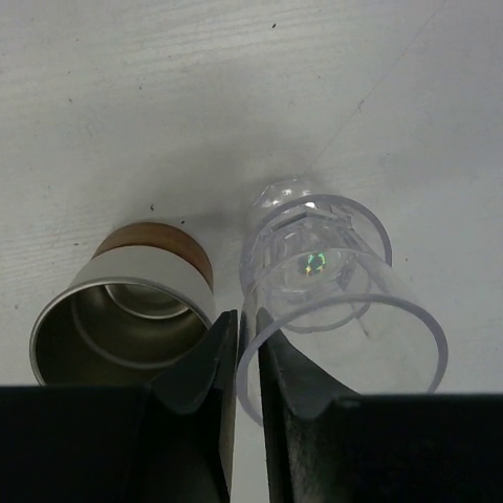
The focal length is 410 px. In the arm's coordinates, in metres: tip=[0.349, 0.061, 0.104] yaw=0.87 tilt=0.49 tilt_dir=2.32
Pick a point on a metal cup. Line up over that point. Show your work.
Metal cup: pixel (137, 308)
Going straight down, the gripper lands at: (237, 226)
Offset right in the image: about -0.063 m
Offset up in the image: about -0.051 m
Image right, in the arm's axes = (cos(yaw), sin(yaw)) = (cos(0.87), sin(0.87)) = (0.645, 0.764)
Image up, in the arm's axes = (-sin(yaw), cos(yaw)) = (-0.764, 0.645)
Move = offset right * image right + offset up * image up = -0.063 * (0.645, 0.764) + (-0.051) * (-0.764, 0.645) = (-0.002, -0.081) m
Target = tip + move = (0.349, 0.061) + (-0.002, -0.081) = (0.347, -0.020) m
Distance to move = sqrt((-0.002)^2 + (-0.081)^2) = 0.081 m
Lined up to begin with (within 0.02 m)? 0.081 >= 0.02, so no
